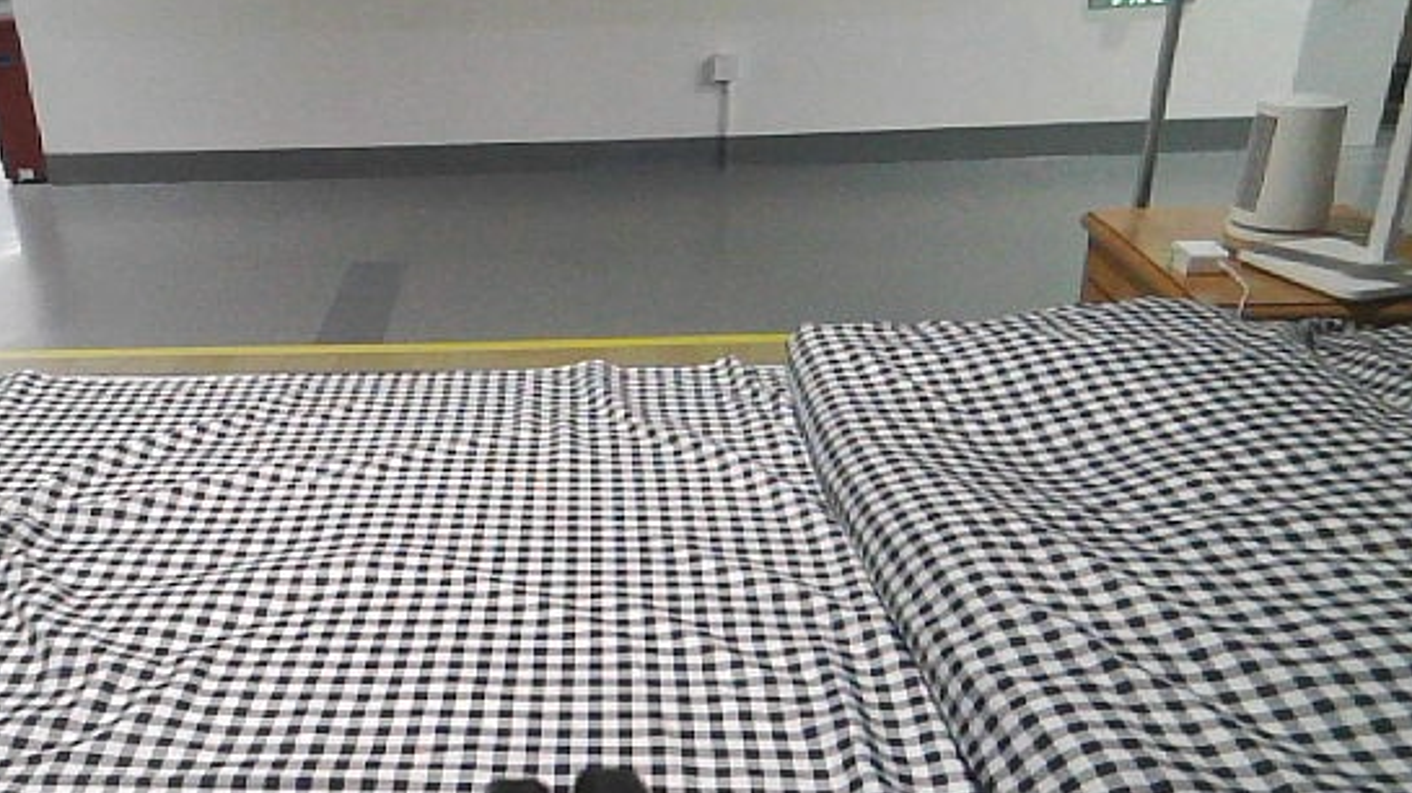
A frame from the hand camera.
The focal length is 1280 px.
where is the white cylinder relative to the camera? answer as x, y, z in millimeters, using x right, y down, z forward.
(1006, -481, 1800)

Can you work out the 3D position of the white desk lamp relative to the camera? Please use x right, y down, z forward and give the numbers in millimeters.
(1009, -346, 1656)

